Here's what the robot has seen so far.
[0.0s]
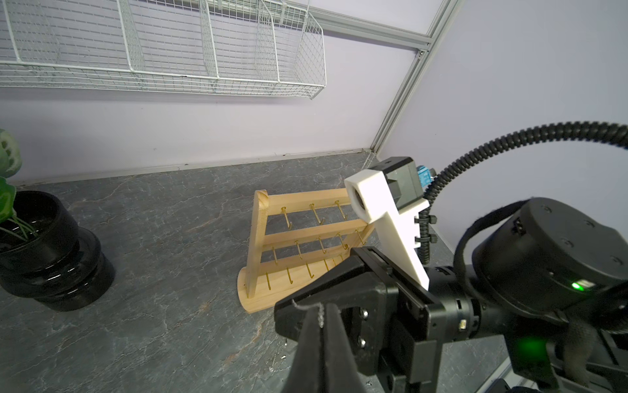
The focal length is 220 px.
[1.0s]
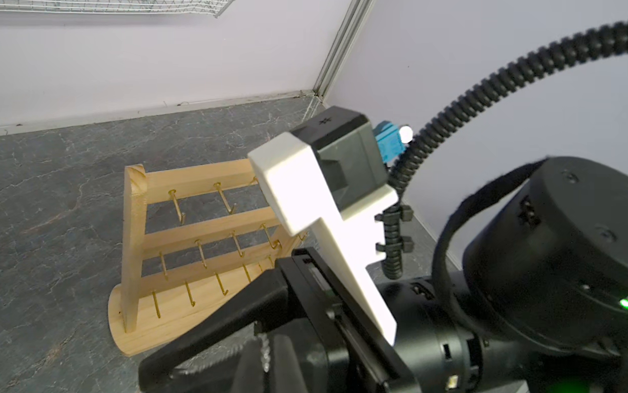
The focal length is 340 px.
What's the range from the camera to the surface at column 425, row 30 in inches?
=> 30.0
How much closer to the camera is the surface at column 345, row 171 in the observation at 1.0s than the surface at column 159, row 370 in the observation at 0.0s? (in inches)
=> 8.1
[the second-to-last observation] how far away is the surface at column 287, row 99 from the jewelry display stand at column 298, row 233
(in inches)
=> 17.2
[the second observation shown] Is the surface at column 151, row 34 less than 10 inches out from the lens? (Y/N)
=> N
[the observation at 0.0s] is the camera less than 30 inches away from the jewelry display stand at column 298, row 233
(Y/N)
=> Y
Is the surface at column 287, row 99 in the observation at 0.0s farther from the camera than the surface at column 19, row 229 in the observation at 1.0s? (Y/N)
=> Y
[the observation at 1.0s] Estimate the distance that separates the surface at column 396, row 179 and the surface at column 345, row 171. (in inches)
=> 1.2
